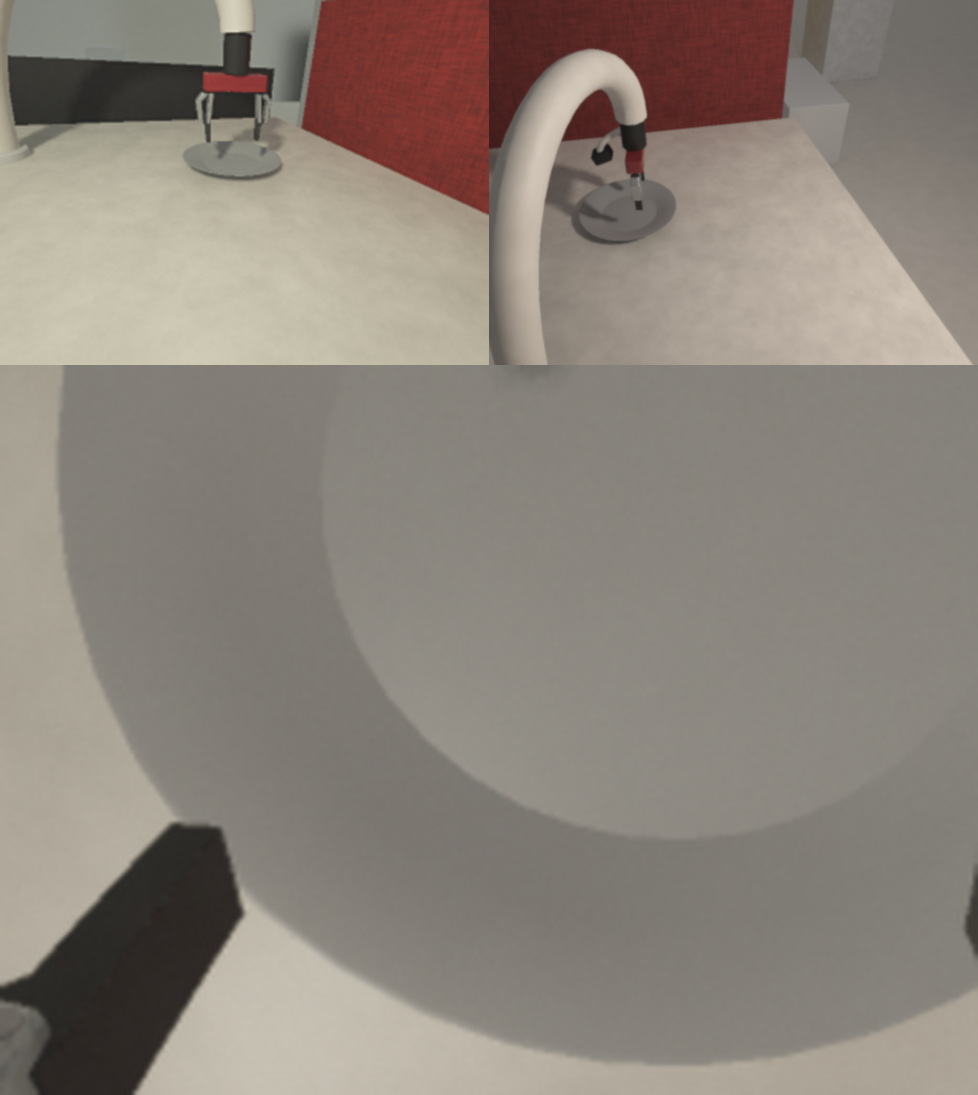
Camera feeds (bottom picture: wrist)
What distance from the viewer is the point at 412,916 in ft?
0.610

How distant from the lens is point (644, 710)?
0.169 meters

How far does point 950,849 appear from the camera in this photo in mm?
163

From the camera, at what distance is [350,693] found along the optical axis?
177 mm

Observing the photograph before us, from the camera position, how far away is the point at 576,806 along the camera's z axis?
18.1 cm

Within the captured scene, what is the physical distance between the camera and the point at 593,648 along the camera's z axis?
0.166m

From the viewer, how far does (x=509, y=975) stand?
187 millimetres
